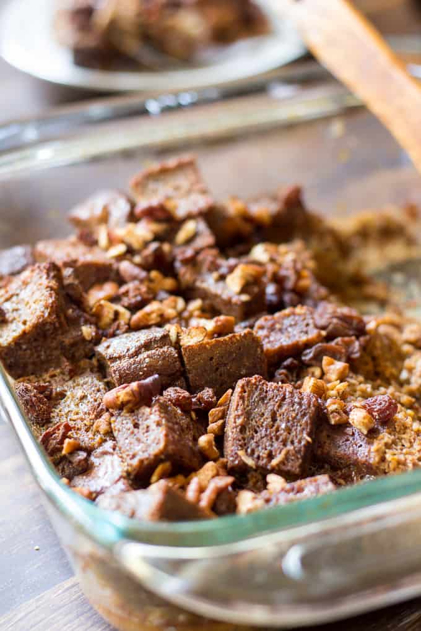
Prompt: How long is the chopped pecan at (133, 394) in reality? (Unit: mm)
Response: Approximately 19 millimetres.

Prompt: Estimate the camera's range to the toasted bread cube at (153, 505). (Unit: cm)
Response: Roughly 29.3 centimetres from the viewpoint.

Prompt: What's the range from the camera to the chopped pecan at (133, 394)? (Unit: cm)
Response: The depth is 33.2 centimetres.

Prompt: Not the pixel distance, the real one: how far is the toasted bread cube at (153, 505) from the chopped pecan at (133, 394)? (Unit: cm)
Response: I'd say 4.8 centimetres.

